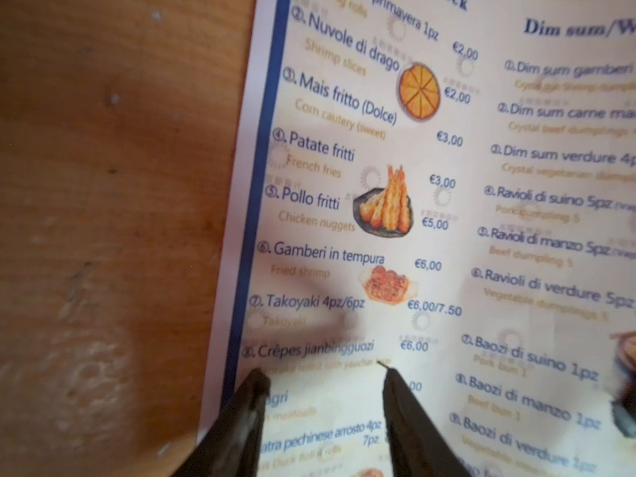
[INFO] the flexible glossy white menu sheet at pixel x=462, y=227 L/R of the jaws: right
[INFO] the flexible glossy white menu sheet depth along approach from the fingertips (cm): 4.3
